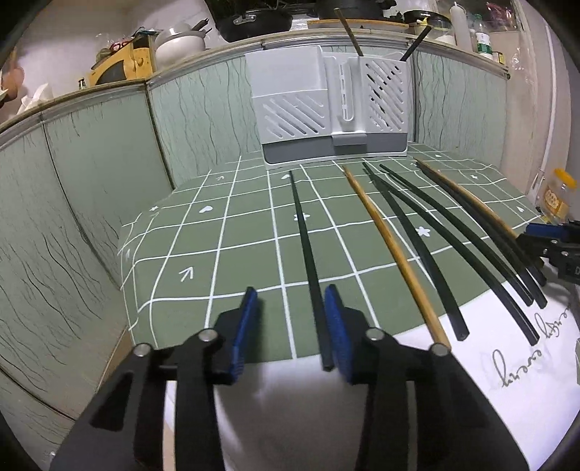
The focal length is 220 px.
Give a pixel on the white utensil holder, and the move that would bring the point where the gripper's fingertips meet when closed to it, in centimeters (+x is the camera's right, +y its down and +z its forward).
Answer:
(326,109), offset (5.2, -21.6, 13.8)

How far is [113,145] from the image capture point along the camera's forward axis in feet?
1.559

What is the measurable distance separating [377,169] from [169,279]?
0.274 metres

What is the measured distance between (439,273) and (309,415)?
120 millimetres

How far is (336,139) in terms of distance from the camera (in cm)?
29.5

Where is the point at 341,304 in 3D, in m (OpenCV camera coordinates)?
(0.025, 0.031, 0.103)

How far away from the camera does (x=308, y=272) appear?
14.6 centimetres

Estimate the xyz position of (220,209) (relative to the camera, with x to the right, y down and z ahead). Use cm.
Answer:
(-7.5, -3.3, 23.2)

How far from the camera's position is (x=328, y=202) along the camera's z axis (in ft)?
0.699

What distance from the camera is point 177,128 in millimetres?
647

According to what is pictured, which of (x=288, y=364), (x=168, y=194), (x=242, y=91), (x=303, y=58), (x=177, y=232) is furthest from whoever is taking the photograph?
(x=168, y=194)

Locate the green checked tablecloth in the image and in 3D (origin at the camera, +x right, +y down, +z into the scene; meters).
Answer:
(225,254), at (-0.051, 0.011, 0.171)

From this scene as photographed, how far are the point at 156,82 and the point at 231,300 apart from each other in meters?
0.841

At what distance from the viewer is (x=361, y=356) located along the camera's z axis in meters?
0.069

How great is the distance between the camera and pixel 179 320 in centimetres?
12.3

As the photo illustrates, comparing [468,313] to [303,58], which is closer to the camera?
[468,313]

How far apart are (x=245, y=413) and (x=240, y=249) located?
121 millimetres

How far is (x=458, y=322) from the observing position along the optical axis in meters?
0.096

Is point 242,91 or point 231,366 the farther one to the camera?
point 242,91
